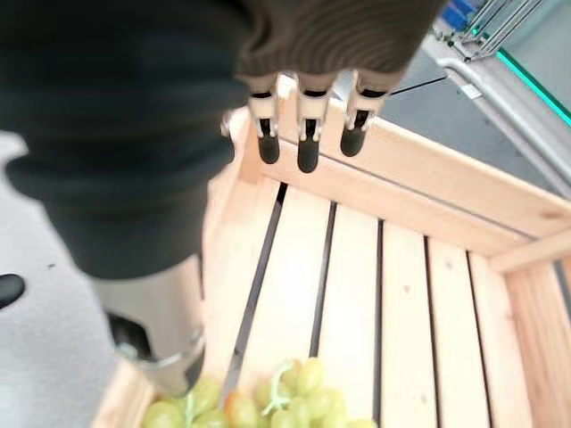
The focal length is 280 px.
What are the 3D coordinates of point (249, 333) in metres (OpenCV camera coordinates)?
(-0.018, 0.089, 0.236)

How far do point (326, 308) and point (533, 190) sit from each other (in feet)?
0.77

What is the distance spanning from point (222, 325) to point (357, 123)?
0.18m

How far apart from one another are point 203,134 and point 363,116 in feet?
0.29

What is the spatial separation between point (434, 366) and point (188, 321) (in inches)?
11.45

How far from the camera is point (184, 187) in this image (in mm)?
59

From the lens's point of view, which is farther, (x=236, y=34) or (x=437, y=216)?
(x=437, y=216)

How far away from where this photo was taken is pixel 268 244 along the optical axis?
283 mm

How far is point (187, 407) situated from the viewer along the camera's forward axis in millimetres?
152

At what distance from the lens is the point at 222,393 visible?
0.649 ft

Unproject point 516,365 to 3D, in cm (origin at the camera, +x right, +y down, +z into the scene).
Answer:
(26.7, 15.1, 30.7)

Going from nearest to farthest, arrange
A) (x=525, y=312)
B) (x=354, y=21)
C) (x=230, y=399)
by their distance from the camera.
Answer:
(x=354, y=21)
(x=230, y=399)
(x=525, y=312)

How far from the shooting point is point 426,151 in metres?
0.27

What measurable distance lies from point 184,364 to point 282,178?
0.24 metres

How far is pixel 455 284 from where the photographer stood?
331mm

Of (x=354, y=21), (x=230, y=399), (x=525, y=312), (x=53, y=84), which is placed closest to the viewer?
(x=53, y=84)

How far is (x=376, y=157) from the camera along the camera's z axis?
27.8 centimetres

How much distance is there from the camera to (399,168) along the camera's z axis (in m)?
0.28

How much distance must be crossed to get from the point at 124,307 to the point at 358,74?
95mm

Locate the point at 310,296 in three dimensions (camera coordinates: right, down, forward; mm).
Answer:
(39, 67, 272)

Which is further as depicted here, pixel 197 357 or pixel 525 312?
pixel 525 312

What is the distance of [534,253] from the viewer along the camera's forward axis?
32.2 cm

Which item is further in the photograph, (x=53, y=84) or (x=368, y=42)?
(x=368, y=42)
